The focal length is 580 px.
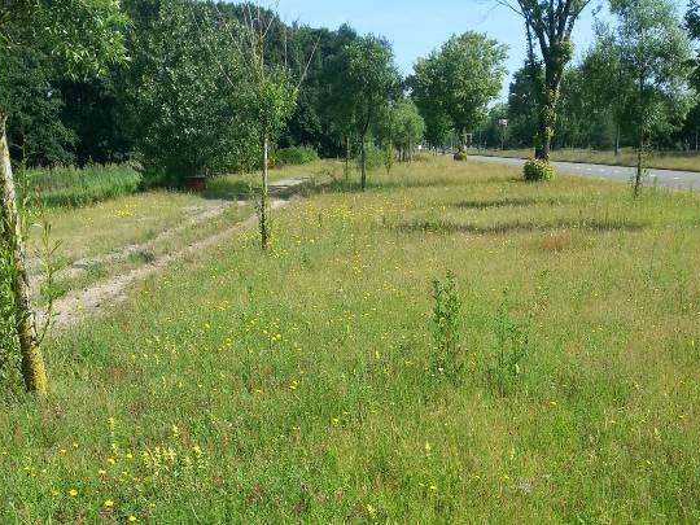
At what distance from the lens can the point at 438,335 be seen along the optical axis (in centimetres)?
548

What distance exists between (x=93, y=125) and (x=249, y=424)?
2055 inches

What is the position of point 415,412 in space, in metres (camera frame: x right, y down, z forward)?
(0.53, 1.20, 4.63)

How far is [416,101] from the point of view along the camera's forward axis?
55273 mm

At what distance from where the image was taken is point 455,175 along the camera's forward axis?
34298mm

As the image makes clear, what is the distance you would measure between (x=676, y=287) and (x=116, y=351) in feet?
24.1

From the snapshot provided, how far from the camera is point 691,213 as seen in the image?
14946 mm

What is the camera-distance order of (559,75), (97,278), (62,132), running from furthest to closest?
1. (62,132)
2. (559,75)
3. (97,278)

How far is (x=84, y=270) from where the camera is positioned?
11.6m

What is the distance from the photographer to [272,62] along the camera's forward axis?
44.4 ft

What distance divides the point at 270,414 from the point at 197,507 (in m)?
1.27

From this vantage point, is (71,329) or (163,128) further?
(163,128)

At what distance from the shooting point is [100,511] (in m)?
3.50

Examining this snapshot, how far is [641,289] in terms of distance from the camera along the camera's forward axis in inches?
317

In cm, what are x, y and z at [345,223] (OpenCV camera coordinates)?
(-12, -105, 1570)

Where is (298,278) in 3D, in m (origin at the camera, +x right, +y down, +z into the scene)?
(-0.85, 0.26, 9.67)

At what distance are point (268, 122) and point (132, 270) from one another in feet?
13.3

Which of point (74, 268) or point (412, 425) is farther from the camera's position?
point (74, 268)

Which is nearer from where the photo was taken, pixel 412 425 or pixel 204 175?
pixel 412 425

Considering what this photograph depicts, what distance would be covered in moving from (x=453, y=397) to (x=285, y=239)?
9.35 meters

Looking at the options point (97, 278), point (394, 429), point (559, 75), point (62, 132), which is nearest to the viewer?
point (394, 429)

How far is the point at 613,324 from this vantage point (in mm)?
6612

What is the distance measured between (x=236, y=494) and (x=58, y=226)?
16180mm
